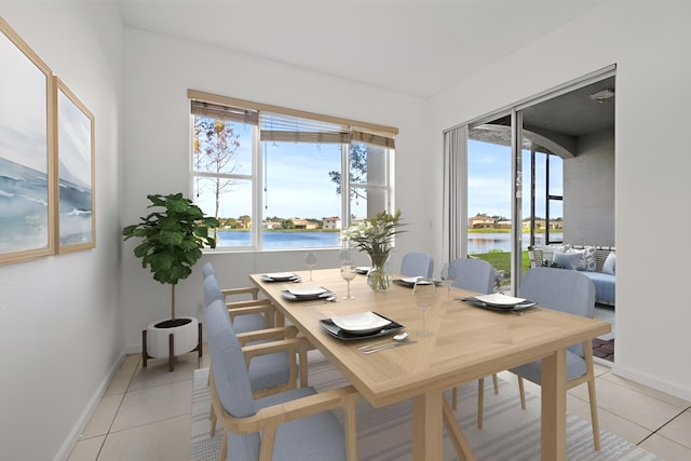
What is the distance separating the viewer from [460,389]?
229 centimetres

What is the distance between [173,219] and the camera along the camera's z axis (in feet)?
8.73

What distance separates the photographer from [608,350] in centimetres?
281

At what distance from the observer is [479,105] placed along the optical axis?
12.7 ft

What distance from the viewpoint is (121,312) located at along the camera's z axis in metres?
2.91

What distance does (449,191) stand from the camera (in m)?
4.43

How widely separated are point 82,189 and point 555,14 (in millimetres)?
4038

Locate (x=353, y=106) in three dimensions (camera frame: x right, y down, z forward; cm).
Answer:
(11, -167, 416)

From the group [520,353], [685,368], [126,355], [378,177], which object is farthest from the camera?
[378,177]

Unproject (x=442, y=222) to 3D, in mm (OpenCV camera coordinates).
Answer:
(1407, -110, 4504)

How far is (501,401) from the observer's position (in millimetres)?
2133

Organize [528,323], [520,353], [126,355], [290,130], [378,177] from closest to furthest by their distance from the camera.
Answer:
[520,353] < [528,323] < [126,355] < [290,130] < [378,177]

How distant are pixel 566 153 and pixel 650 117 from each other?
0.82m

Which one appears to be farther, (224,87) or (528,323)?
(224,87)

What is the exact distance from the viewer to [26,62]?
130 centimetres

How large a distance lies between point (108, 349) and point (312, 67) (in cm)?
355

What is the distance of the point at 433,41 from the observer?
10.7 ft

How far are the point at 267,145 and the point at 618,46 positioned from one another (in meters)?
3.47

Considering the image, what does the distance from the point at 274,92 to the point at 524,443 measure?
3.90 m

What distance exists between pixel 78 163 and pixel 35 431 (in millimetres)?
1386

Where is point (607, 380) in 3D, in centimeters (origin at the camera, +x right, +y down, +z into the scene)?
(207, 119, 245)

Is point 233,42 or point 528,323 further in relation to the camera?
point 233,42
